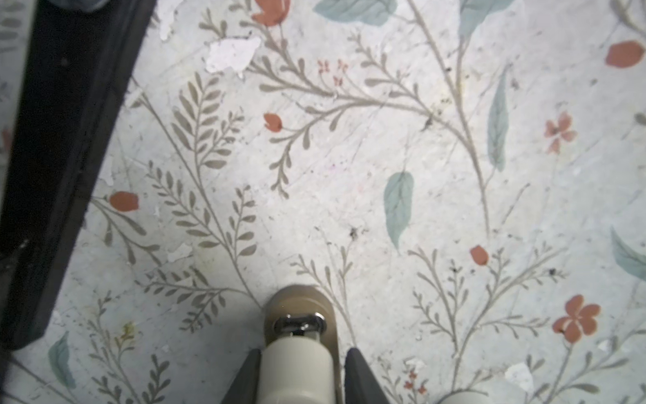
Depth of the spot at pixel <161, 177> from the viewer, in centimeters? The camera is 9.4 centimeters from the spot at pixel <161, 177>.
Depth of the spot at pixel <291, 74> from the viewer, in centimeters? The camera is 8.9 centimeters from the spot at pixel <291, 74>.
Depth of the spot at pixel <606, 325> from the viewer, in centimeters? The camera is 11.6 centimeters from the spot at pixel <606, 325>.
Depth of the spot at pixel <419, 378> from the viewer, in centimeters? The camera is 11.8 centimeters from the spot at pixel <419, 378>.
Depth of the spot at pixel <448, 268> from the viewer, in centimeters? The camera is 10.7 centimeters from the spot at pixel <448, 268>.
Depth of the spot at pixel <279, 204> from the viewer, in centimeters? The camera is 9.8 centimeters from the spot at pixel <279, 204>.
